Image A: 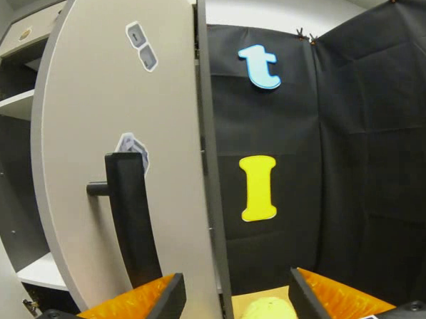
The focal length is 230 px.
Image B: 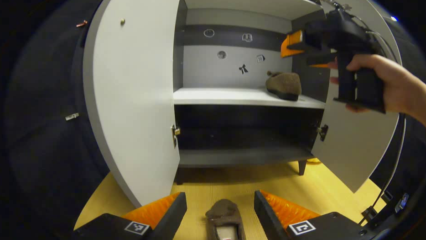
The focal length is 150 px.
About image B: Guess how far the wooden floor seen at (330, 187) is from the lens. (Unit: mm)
approximately 364 mm

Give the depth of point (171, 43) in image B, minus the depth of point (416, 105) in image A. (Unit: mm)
-254 mm

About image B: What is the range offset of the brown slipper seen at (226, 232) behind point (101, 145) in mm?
approximately 132 mm

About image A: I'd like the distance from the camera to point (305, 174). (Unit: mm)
approximately 1067 mm

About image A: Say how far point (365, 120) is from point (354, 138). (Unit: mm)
approximately 113 mm

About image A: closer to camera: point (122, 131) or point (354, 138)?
point (122, 131)

